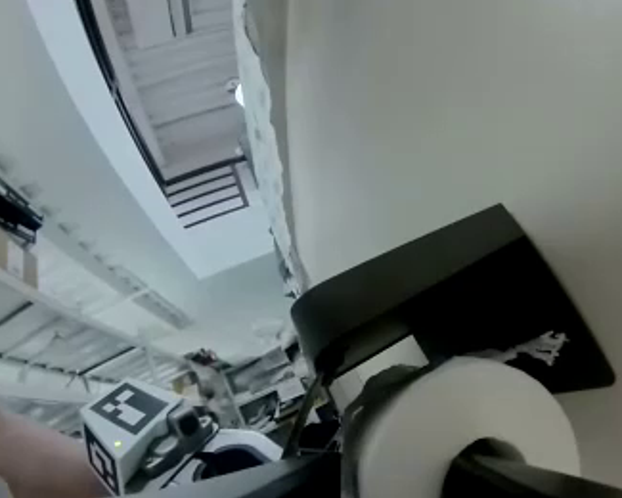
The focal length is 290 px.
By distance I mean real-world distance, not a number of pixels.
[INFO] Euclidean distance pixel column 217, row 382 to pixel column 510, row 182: 3742 millimetres
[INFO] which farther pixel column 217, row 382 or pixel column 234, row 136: pixel column 234, row 136
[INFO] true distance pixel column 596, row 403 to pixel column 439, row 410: 84 millimetres
